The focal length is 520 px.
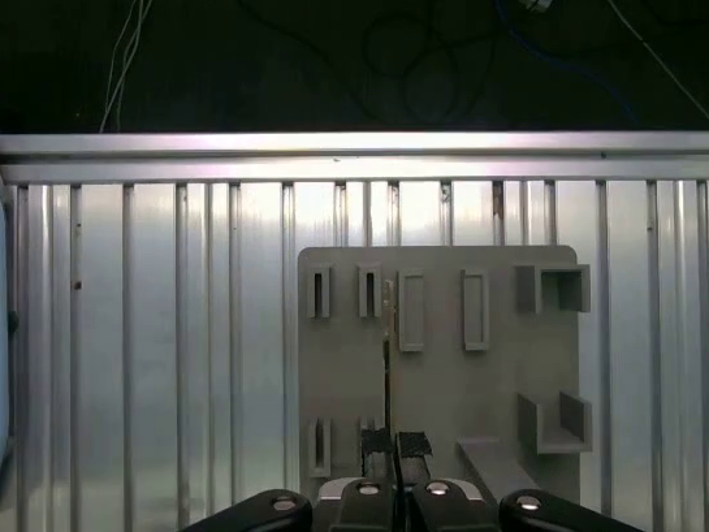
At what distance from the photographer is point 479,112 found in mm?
1214

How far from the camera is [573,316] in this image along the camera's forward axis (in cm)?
38.3

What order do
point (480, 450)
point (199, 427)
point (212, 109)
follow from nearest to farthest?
1. point (480, 450)
2. point (199, 427)
3. point (212, 109)

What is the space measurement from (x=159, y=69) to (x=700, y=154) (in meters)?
1.157

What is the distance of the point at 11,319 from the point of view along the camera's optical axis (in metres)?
0.369

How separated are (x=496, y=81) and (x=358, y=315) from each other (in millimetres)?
1020

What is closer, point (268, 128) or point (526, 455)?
point (526, 455)

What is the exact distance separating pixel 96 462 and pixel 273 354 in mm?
154

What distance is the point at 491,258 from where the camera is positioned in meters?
0.381

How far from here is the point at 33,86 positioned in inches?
47.31

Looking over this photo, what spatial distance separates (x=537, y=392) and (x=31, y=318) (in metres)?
0.379

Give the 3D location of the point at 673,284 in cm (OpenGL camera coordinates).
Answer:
(24.5, -1.4, -39.1)

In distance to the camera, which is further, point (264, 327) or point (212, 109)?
point (212, 109)

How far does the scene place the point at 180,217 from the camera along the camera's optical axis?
39.0 cm

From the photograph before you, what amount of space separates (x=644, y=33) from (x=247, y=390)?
1.326 meters

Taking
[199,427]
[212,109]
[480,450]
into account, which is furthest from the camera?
[212,109]

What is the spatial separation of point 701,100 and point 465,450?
4.175ft

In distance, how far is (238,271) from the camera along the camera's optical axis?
0.391m

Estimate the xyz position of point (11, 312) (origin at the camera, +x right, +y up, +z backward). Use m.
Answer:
(-0.247, -0.034, -0.371)

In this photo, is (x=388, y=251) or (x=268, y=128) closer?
(x=388, y=251)

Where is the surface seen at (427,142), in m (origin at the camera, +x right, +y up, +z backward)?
(0.055, 0.093, -0.388)

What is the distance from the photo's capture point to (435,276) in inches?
14.95

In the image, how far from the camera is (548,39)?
1.219m
